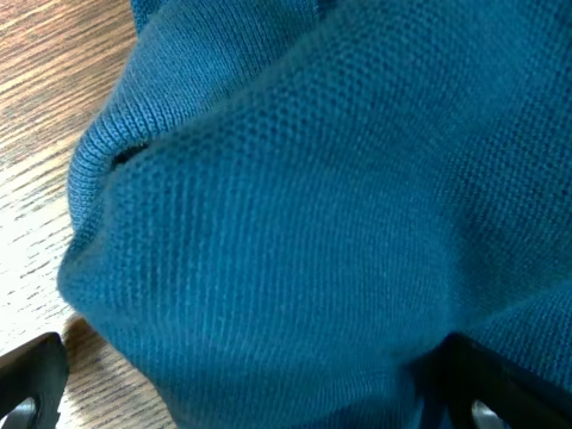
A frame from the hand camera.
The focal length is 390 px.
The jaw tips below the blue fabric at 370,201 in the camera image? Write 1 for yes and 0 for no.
1
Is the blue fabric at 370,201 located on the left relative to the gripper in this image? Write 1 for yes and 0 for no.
0
